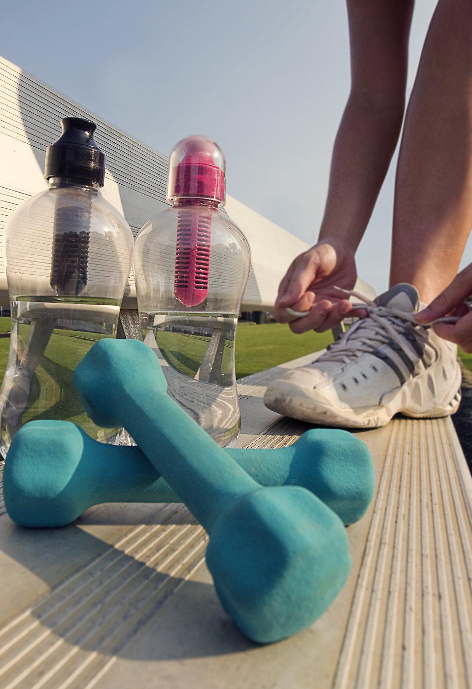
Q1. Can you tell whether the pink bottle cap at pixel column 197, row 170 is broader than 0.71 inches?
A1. Yes.

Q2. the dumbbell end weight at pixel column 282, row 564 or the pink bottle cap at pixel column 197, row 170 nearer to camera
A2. dumbbell end weight

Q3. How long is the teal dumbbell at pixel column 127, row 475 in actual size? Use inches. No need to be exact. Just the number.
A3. 7

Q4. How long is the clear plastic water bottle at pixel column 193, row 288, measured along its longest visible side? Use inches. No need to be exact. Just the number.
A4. 9

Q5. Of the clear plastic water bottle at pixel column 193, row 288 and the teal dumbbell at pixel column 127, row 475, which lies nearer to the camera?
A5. teal dumbbell

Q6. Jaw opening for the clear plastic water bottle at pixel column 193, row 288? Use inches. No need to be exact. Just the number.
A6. 3

